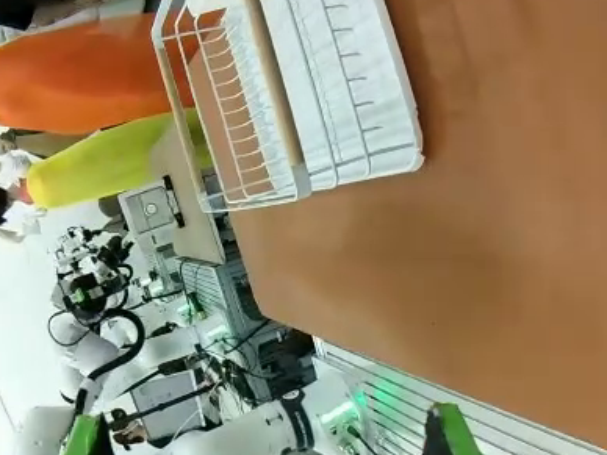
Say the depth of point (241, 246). Around 131.8 cm.
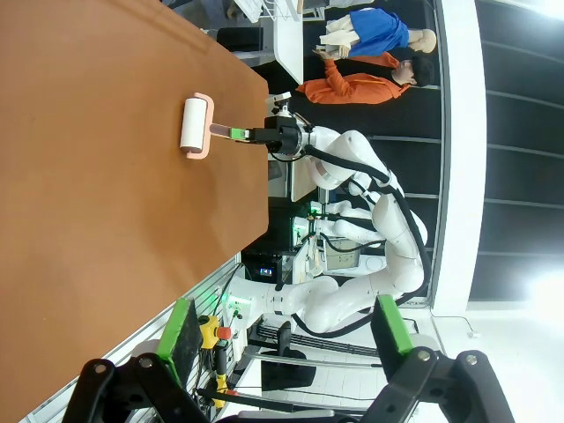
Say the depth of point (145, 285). Around 50.2 cm.
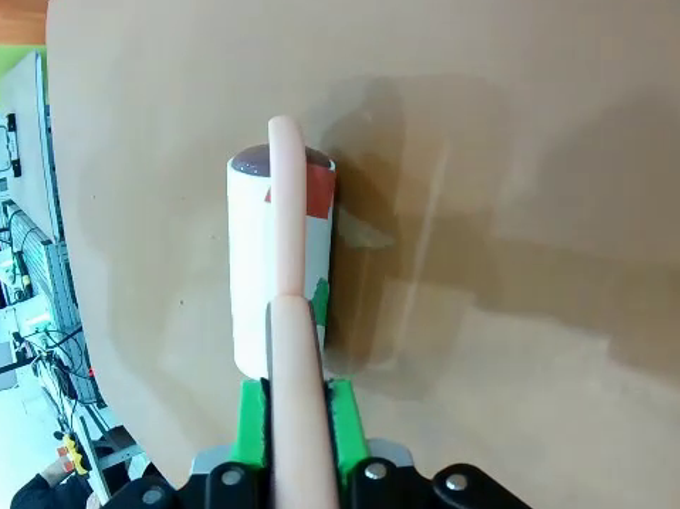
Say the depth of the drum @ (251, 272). Around 20.8 cm.
